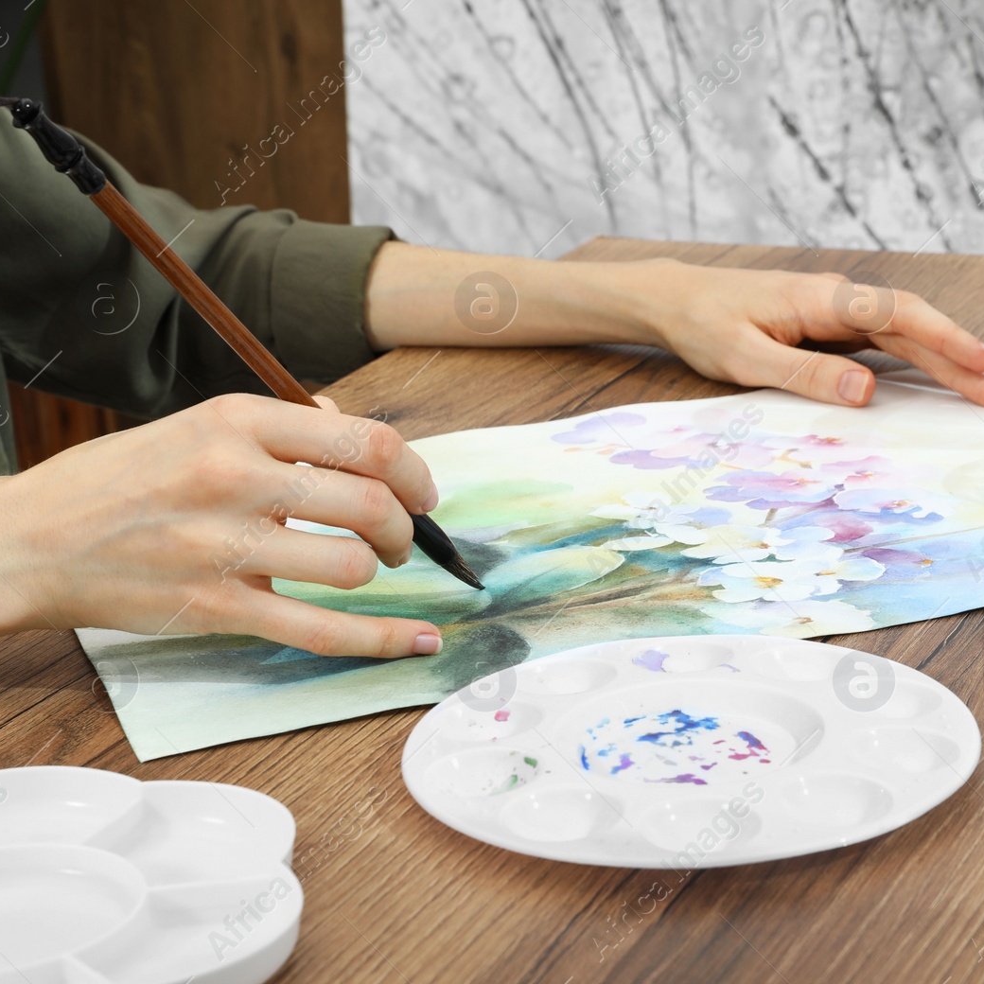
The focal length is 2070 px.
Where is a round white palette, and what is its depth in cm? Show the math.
Location: (693, 749)
Endpoints: (402, 764), (978, 741)
Size in pixels = sqrt((978 - 402)^2 + (764 - 741)^2) = 576 px
Physical size ≈ 16.6 cm
Depth = focal length * physical size / size in pixels = 2070 * 16.6 / 576 = 59.7 cm
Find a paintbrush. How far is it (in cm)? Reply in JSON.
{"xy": [185, 282], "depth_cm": 67.5}
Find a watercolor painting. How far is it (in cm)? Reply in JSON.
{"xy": [688, 545], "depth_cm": 72.8}
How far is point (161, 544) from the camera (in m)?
0.659
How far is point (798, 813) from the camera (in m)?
0.568
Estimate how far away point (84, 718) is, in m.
0.636
